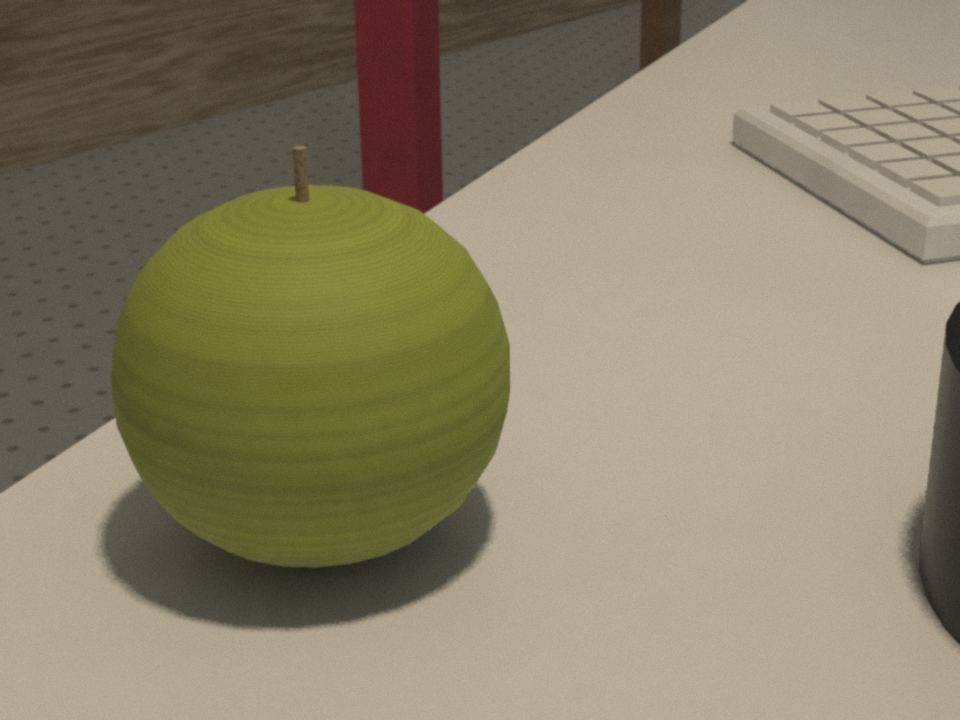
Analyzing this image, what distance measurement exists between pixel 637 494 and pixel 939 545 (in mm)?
69

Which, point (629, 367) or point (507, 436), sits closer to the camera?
point (507, 436)

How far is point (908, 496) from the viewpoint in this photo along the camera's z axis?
330 millimetres

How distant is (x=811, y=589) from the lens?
0.298m

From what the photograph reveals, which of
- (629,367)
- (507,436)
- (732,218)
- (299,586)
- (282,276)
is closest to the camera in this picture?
(282,276)

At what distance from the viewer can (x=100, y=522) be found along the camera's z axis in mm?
325

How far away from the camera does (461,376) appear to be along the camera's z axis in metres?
0.281

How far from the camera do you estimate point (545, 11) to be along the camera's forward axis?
4.179m

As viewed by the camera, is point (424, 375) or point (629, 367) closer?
point (424, 375)

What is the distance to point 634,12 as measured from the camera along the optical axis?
14.314 feet

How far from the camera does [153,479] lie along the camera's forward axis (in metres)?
0.287

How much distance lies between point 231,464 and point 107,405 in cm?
188.7

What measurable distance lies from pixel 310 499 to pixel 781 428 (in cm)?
13.2

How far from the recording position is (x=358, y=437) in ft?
0.886

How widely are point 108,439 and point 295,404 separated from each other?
107 millimetres

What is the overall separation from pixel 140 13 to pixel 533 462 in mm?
3034

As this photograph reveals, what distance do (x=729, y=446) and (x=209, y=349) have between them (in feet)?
0.437

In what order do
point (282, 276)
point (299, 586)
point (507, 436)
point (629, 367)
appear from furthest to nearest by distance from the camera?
1. point (629, 367)
2. point (507, 436)
3. point (299, 586)
4. point (282, 276)

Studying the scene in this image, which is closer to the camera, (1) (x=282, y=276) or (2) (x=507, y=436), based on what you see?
(1) (x=282, y=276)

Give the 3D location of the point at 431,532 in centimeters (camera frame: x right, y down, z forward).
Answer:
(-1.0, 3.5, 31.9)

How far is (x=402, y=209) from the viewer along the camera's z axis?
0.297 m

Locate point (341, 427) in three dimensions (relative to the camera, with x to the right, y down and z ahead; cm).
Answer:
(-2.4, 1.2, 26.9)

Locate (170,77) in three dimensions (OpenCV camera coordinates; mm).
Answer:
(-654, -597, 3304)
